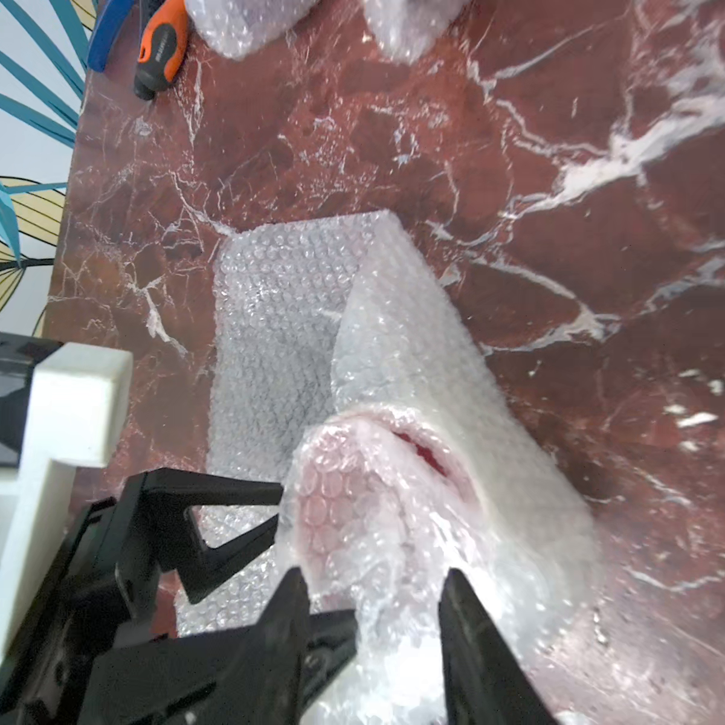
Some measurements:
Question: What's the sideways correction so the jaws line up with the bubble wrap at pixel (358, 406)?
Answer: 0.2 inches left

Question: Quick check: fingertips to the bubble wrap at pixel (358, 406), along the approach axis, how far?
[A] 2.7 inches
[B] 5.9 inches
Answer: [A] 2.7 inches

